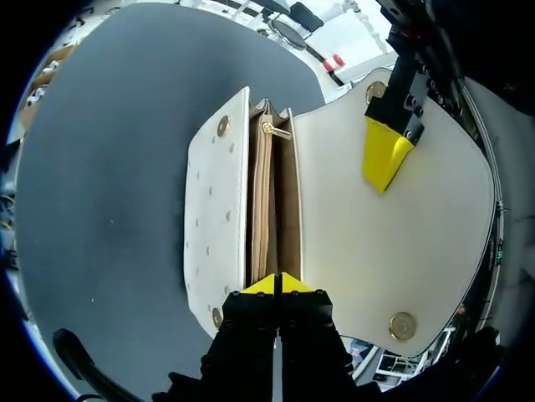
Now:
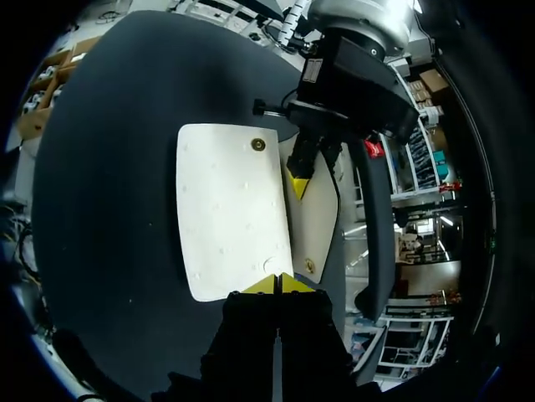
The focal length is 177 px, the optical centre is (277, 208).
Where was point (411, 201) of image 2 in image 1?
hidden
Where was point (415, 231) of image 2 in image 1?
hidden
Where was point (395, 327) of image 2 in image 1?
hidden
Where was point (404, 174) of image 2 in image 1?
hidden
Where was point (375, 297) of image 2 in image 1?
hidden
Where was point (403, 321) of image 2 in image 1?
hidden
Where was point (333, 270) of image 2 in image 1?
hidden
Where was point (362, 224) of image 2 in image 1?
hidden
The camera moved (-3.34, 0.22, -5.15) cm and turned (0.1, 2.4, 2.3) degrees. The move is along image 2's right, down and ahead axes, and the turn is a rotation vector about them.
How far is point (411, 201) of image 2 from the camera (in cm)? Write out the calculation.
In image 1: hidden, so can't triangulate
Depth: about 244.1 cm
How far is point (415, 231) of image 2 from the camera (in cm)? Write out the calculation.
In image 1: hidden, so can't triangulate
Depth: about 416.6 cm
